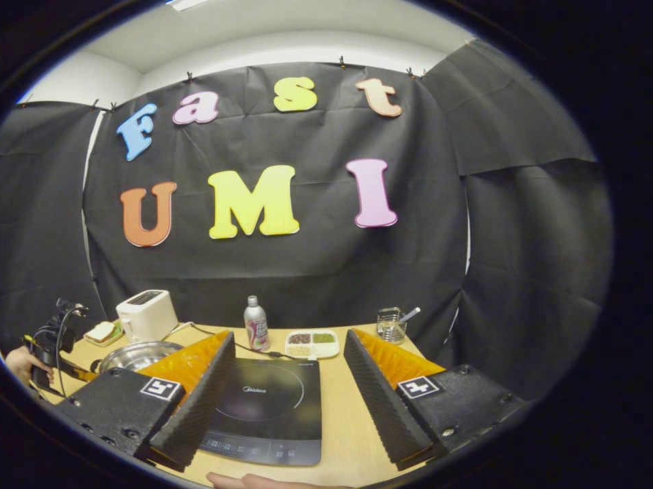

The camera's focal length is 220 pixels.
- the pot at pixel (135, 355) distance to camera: 0.344 m
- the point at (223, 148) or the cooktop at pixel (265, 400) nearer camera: the cooktop at pixel (265, 400)
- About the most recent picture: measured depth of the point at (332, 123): 0.807 m
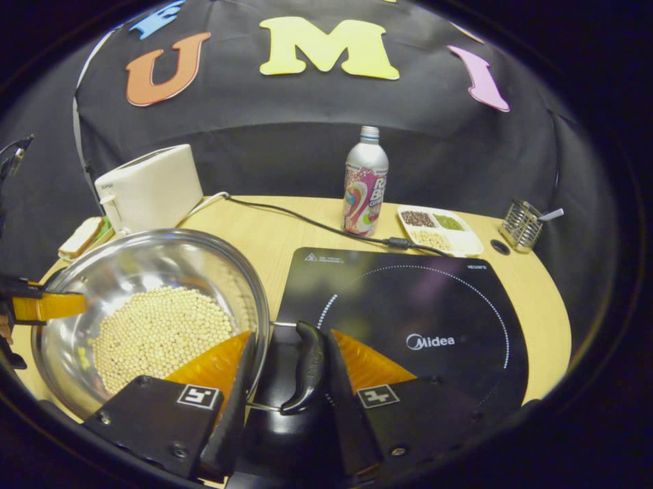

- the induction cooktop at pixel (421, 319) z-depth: 0.177 m
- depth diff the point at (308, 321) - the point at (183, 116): -0.242 m
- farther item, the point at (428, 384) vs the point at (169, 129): the point at (169, 129)
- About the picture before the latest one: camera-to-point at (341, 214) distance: 0.815 m
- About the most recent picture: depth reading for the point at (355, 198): 0.330 m
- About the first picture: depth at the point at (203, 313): 0.785 m
